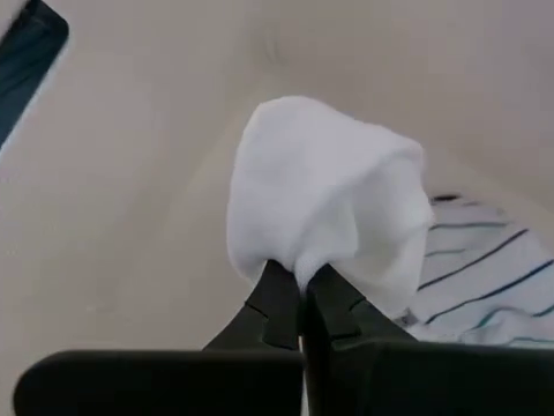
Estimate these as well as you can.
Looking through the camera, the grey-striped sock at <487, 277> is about 27.5 cm away.
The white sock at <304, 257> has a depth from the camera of 9.4 cm.
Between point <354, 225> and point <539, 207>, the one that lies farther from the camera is point <539, 207>.
